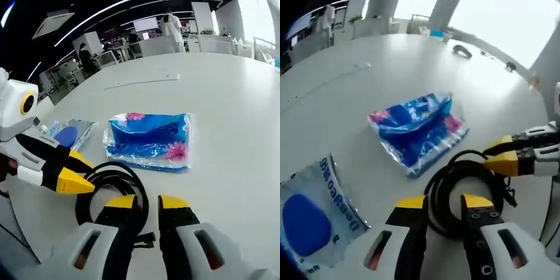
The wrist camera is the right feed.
<question>Relative to the surface at 511,197, how far back does the surface at 521,111 sit (mm)?</question>
<answer>Approx. 204 mm.</answer>
<question>Relative to the blue plastic pack seen at 415,126, how far back does the surface at 384,66 sit (mm)?</question>
<answer>Approx. 140 mm.</answer>
<question>Relative to the surface at 506,73, how far back does the surface at 478,53 sit (mm)?</question>
<answer>Approx. 137 mm.</answer>
<question>Relative to the surface at 413,134, how far back does the surface at 423,95 sit (mm)?</question>
<answer>Approx. 82 mm.</answer>
<question>Measure how far the blue plastic pack seen at 415,126 and the surface at 413,134 are from each other. Give it in mm.</question>
<answer>Approx. 10 mm.</answer>
